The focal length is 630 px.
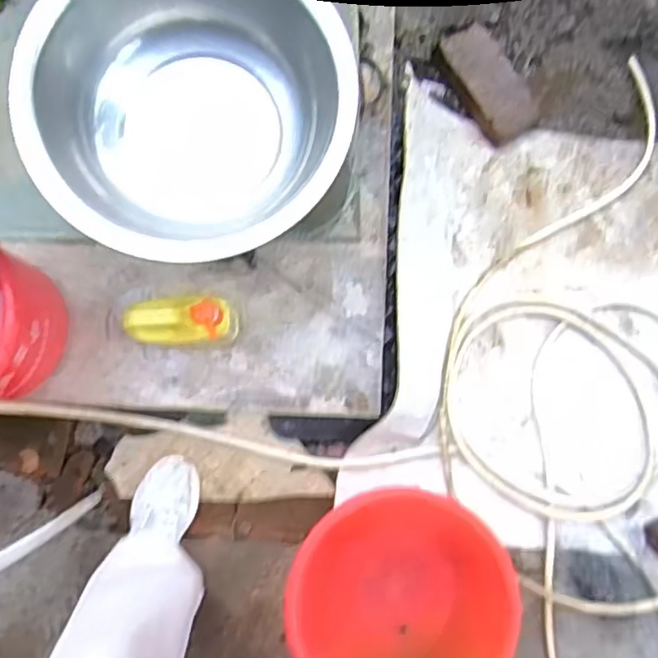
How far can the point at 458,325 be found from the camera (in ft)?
3.923

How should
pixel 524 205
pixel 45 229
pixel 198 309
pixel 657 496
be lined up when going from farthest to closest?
pixel 524 205 → pixel 657 496 → pixel 198 309 → pixel 45 229

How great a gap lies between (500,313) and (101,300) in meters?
0.746

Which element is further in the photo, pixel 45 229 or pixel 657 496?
pixel 657 496

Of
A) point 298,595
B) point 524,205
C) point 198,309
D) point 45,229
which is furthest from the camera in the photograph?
point 524,205

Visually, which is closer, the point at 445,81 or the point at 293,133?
the point at 293,133

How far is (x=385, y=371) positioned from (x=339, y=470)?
0.630 ft

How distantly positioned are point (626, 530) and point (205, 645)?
2.470 feet

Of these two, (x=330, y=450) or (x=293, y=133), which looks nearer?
(x=293, y=133)

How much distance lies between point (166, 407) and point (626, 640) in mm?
878

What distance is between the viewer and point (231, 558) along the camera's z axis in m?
1.094

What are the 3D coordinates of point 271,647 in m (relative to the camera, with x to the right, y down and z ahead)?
(-0.098, 0.546, 1.073)

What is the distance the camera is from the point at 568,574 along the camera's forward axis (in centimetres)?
106.2

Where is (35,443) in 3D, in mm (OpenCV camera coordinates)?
(-529, 205, 1126)

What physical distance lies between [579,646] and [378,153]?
0.923 m

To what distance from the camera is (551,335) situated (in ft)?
3.932

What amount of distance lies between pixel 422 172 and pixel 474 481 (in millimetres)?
573

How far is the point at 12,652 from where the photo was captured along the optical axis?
1.079 metres

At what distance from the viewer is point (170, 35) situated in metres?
0.655

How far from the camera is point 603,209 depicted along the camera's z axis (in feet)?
4.089

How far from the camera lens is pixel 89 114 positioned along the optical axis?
2.123ft

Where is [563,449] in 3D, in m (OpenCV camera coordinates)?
(0.417, 0.214, 1.112)

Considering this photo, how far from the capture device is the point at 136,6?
0.634 meters
